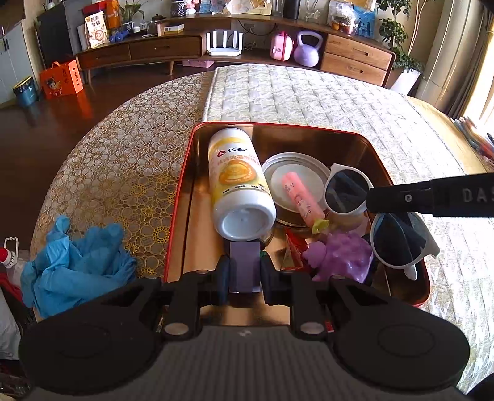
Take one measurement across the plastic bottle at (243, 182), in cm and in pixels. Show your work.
True span ≈ 4.0 cm
Opposite edges: (210, 191), (264, 177)
Span in pixels = √((264 − 210)² + (191 − 177)²) = 56 px
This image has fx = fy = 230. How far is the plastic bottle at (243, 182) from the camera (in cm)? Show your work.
Distance = focal length × true span ÷ span in pixels = 230 × 4.0 ÷ 56 = 16.4 cm
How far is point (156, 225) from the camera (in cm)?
21.4
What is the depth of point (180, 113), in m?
0.335
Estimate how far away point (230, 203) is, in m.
0.147
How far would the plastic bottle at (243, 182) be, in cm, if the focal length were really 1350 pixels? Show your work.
Distance = focal length × true span ÷ span in pixels = 1350 × 4.0 ÷ 56 = 96.4 cm
